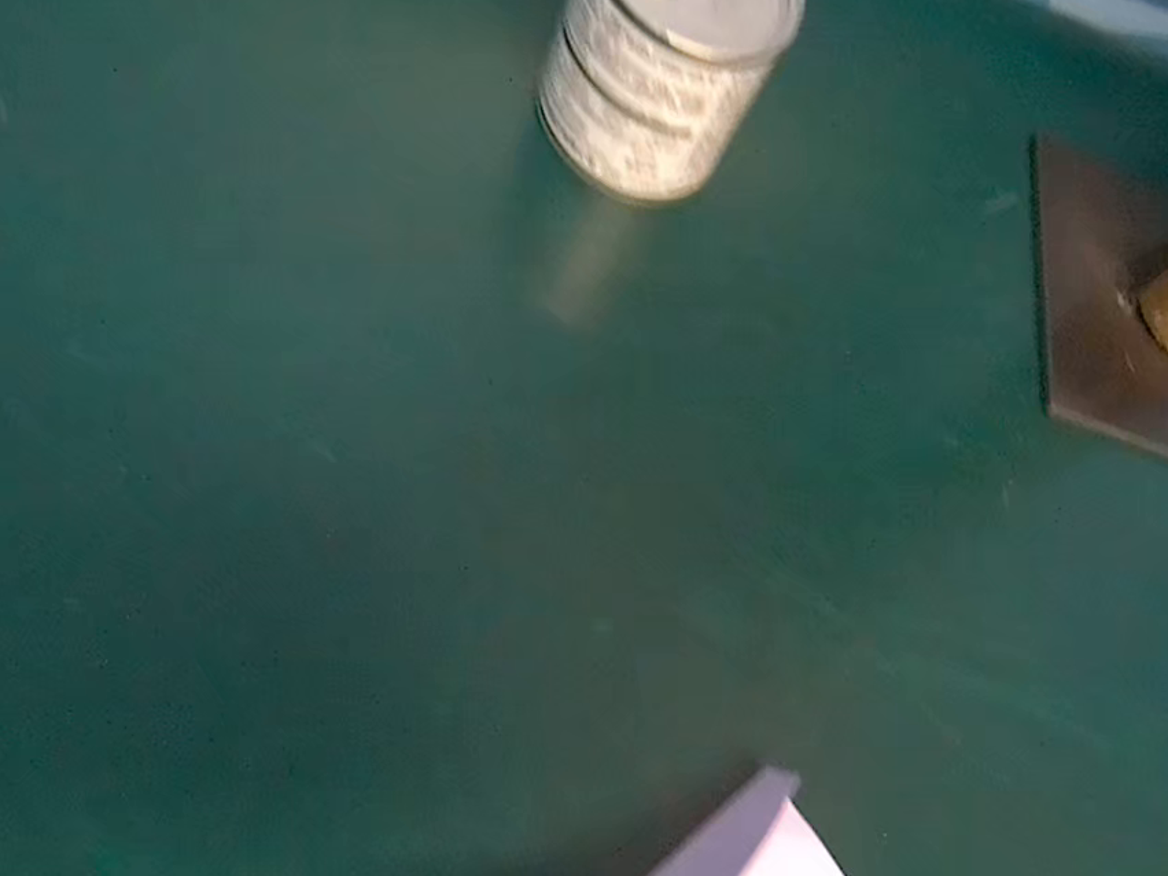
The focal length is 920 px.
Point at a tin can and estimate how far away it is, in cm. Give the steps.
Pixel: (678, 26)
Opposite edges: (564, 7), (773, 65)
Span in pixels = √((773 − 564)² + (65 − 7)²) = 217 px
True span ≈ 6.7 cm
Distance from the camera = focal length × true span ÷ span in pixels = 920 × 6.7 ÷ 217 = 28.4 cm
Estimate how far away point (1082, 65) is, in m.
0.433
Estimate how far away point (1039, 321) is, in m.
0.367
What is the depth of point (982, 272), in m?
0.367
